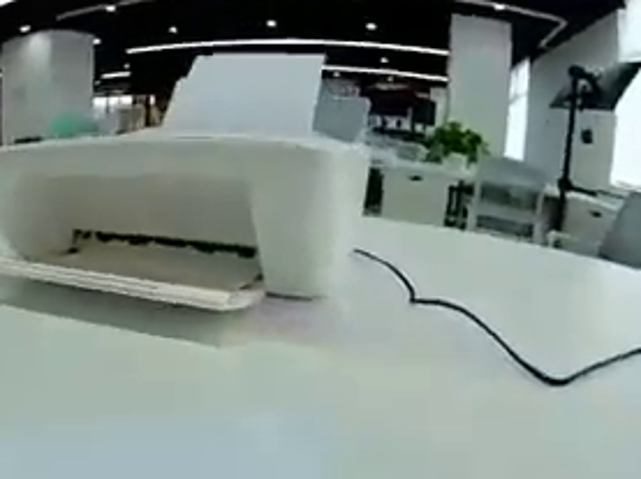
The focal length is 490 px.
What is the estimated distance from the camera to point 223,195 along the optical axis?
1.367ft

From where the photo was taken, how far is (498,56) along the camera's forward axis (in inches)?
199.44

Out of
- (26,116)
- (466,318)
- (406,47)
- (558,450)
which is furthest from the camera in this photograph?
(406,47)

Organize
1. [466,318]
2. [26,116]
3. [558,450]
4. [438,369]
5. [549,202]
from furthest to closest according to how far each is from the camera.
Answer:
[26,116], [549,202], [466,318], [438,369], [558,450]

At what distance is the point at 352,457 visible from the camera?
22.9cm

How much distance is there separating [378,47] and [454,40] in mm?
1130

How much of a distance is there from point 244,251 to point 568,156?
2.317 m

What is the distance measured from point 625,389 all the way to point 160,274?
0.434 metres

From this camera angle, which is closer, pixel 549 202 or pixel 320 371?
pixel 320 371

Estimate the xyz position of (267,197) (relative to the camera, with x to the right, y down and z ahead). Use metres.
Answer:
(-0.042, -0.034, 0.389)

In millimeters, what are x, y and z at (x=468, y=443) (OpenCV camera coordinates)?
(87, 110, 249)

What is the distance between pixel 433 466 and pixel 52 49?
252.71 inches

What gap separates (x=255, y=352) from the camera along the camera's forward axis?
33.5cm

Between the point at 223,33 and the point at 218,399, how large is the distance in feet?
20.955

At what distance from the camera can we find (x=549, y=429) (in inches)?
10.58

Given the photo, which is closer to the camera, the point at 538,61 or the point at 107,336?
the point at 107,336

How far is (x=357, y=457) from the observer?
22.8 cm

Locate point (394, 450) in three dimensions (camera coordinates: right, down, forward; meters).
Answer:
(0.041, 0.108, 0.237)

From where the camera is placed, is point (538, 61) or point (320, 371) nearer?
point (320, 371)

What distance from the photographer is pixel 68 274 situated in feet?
1.268

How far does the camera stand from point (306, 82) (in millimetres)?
684

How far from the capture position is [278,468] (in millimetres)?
213

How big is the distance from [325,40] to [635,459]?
20.887 feet
